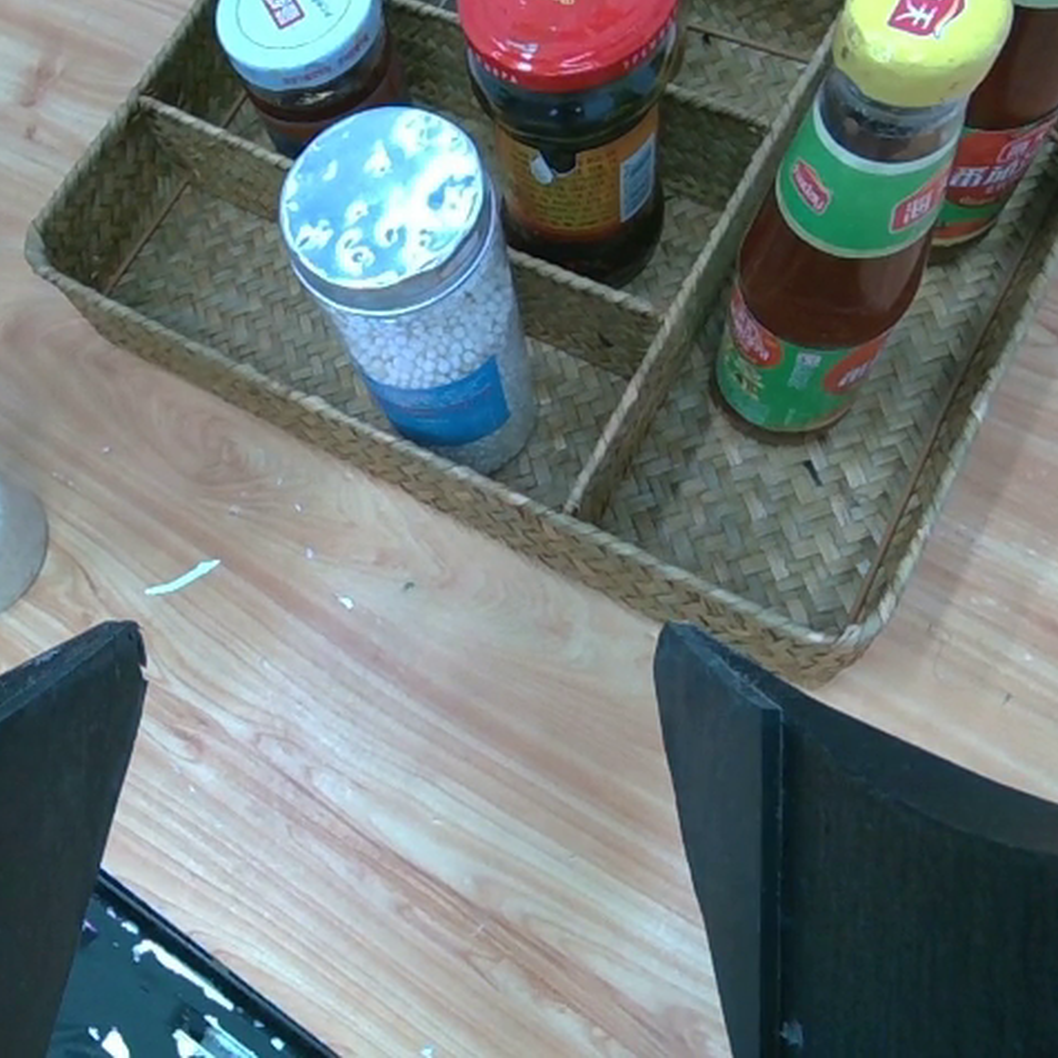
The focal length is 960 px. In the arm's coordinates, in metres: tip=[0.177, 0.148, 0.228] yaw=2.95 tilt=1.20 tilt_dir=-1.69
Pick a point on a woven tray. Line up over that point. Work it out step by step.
Woven tray: at (745, 536)
Where the gripper would land: (520, 762)
Error right in the picture ≈ 0.087 m
Error up in the picture ≈ 0.081 m
Picture right, in the arm's axes = (cos(yaw), sin(yaw)) = (cos(2.95), sin(2.95)) = (-0.982, 0.190)
Picture up, in the arm's axes = (-sin(yaw), cos(yaw)) = (-0.190, -0.982)
Move = error right × picture right + error up × picture up = 0.087 × (-0.982, 0.190) + 0.081 × (-0.190, -0.982) = (-0.101, -0.063) m
Goal = tip + move = (0.177, 0.148) + (-0.101, -0.063) = (0.076, 0.085) m
Distance to move = √((-0.101)² + (-0.063)²) = 0.119 m
Lined up before the move (within 0.02 m)? 0.119 ≥ 0.02, so no
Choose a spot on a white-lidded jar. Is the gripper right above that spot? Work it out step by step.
White-lidded jar: at (385, 196)
Where the gripper would land: (520, 762)
Error right in the picture ≈ -0.018 m
Error up in the picture ≈ 0.131 m
Picture right, in the arm's axes = (cos(yaw), sin(yaw)) = (cos(2.95), sin(2.95)) = (-0.982, 0.190)
Picture up, in the arm's axes = (-sin(yaw), cos(yaw)) = (-0.190, -0.982)
Move = error right × picture right + error up × picture up = -0.018 × (-0.982, 0.190) + 0.131 × (-0.190, -0.982) = (-0.007, -0.132) m
Goal = tip + move = (0.177, 0.148) + (-0.007, -0.132) = (0.170, 0.016) m
Distance to move = √((-0.007)² + (-0.132)²) = 0.132 m
Lined up (within 0.02 m)? 0.132 ≥ 0.02, so no
